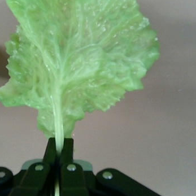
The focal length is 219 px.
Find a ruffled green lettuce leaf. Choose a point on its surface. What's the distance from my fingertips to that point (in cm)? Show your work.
Where the fingertips would meet: at (62, 151), depth ~ 16.4 cm
Ruffled green lettuce leaf: at (75, 54), depth ~ 16.4 cm
Ahead = object depth - fingertip depth = 16.4 - 16.4 = 0.0 cm
Right of the fingertips ~ 1.0 cm
Down from the fingertips ~ -7.3 cm
Straight-line distance = sqrt(ahead**2 + right**2 + down**2) = sqrt(0.0**2 + 1.0**2 + (-7.3)**2) = 7.4 cm
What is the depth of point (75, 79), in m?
0.167
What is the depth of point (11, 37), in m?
0.177
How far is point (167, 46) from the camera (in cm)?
29.2
